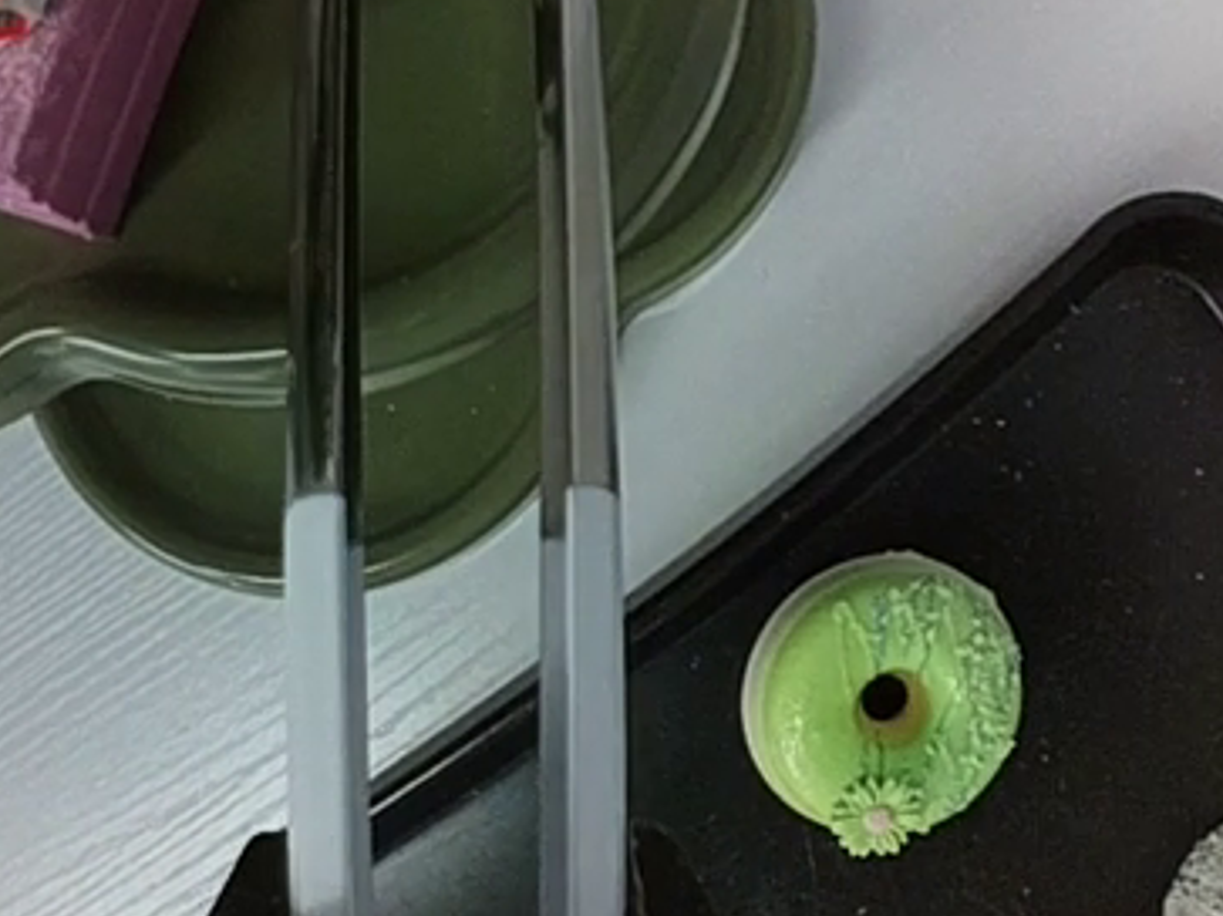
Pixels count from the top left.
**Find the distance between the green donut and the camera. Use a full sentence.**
The camera sees the green donut at a depth of 262 mm.

